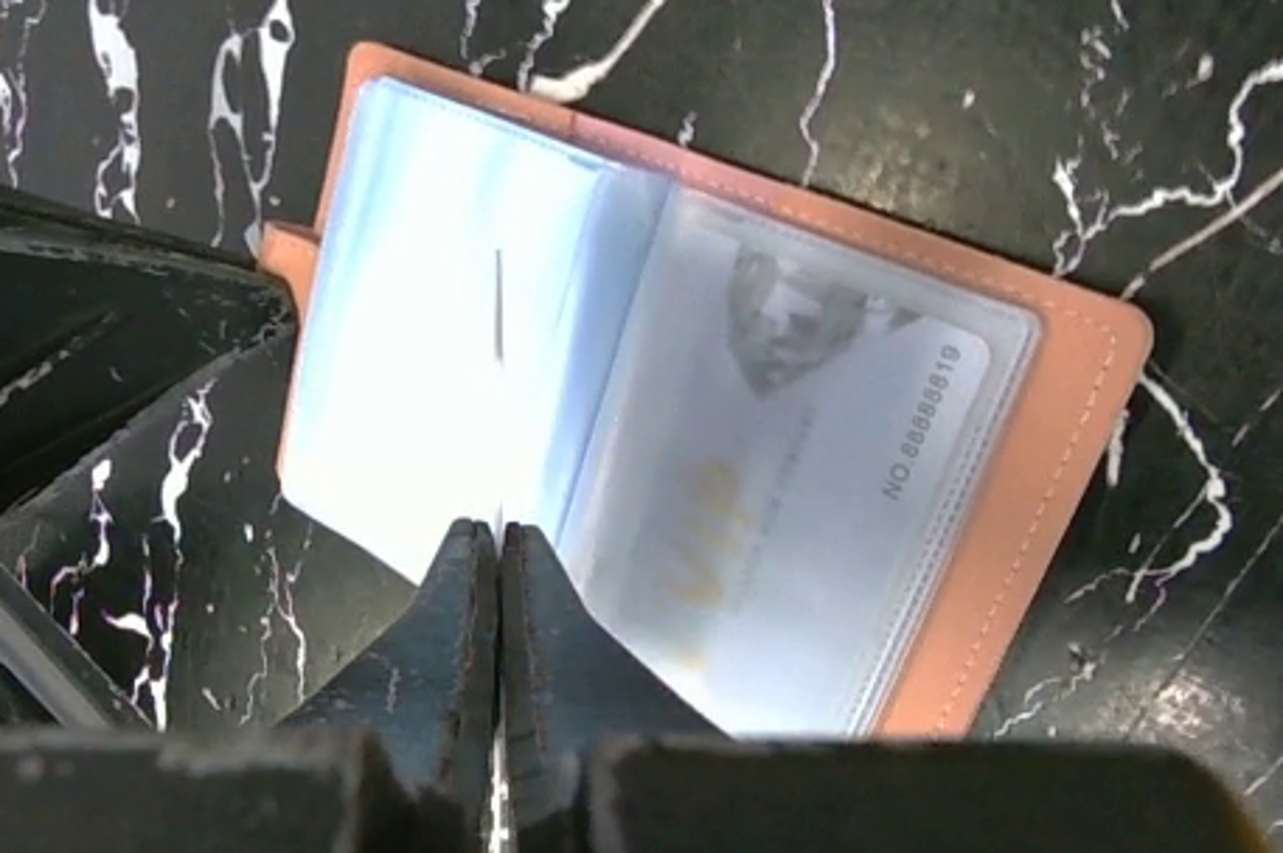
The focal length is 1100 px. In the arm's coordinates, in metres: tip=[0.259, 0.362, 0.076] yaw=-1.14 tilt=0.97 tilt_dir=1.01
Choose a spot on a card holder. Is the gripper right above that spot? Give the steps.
Card holder: at (1096, 340)
Going straight down, the gripper lands at: (691, 495)
Error right in the picture ~ 0.061 m
Error up in the picture ~ 0.028 m
Picture right, in the arm's axes = (cos(yaw), sin(yaw)) = (cos(-1.14), sin(-1.14)) = (0.418, -0.909)
Picture up, in the arm's axes = (-sin(yaw), cos(yaw)) = (0.909, 0.418)
Move = error right * picture right + error up * picture up = 0.061 * (0.418, -0.909) + 0.028 * (0.909, 0.418) = (0.051, -0.044) m
New position = tip + move = (0.259, 0.362) + (0.051, -0.044) = (0.310, 0.318) m
Distance to move = sqrt(0.051**2 + (-0.044)**2) = 0.067 m
Lined up (within 0.02 m)? 0.067 >= 0.02, so no
